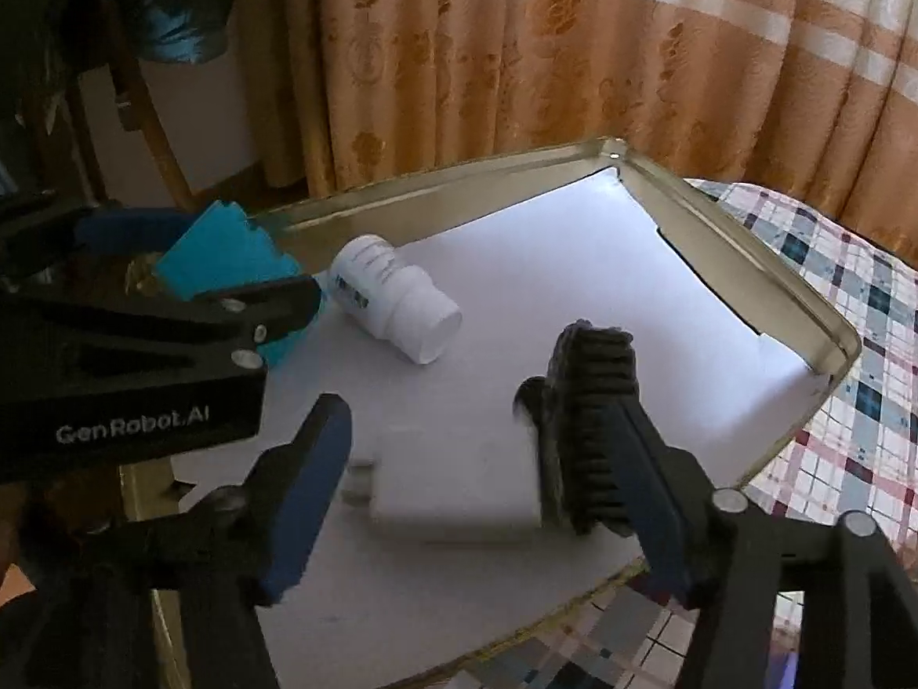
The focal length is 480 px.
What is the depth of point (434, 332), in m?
0.191
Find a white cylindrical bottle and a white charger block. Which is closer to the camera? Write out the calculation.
White cylindrical bottle: pixel (393, 297), depth: about 18.9 cm
White charger block: pixel (437, 485), depth: about 14.3 cm
Depths: 14.3 < 18.9
Closer: white charger block
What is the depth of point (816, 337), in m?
0.193
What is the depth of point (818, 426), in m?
0.194
